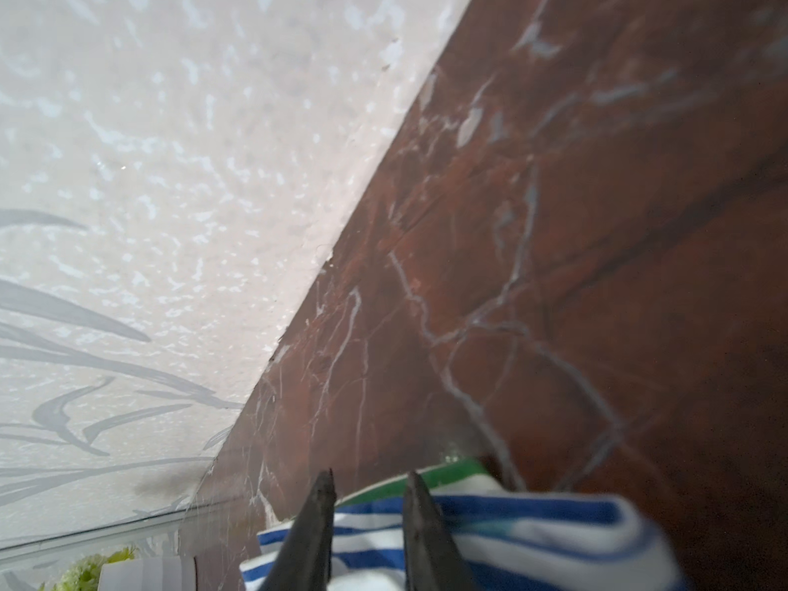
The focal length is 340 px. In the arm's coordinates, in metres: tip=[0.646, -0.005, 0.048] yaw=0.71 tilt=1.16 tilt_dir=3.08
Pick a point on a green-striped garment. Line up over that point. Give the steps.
Green-striped garment: pixel (445, 472)
Where the gripper would land: (441, 472)
Gap right in the image ≈ 0.008 m
Gap up in the image ≈ 0.003 m
Image right, in the arm's axes = (cos(yaw), sin(yaw)) = (cos(0.71), sin(0.71)) = (0.758, 0.652)
Image up, in the arm's axes = (-sin(yaw), cos(yaw)) = (-0.652, 0.758)
Move = gap right × image right + gap up × image up = 0.008 × (0.758, 0.652) + 0.003 × (-0.652, 0.758) = (0.004, 0.007) m
Goal = tip + move = (0.646, -0.005) + (0.004, 0.007) = (0.650, 0.002) m
Distance to move = √(0.004² + 0.007²) = 0.008 m
Lined up to begin with (within 0.02 m)? 0.008 < 0.02, so yes
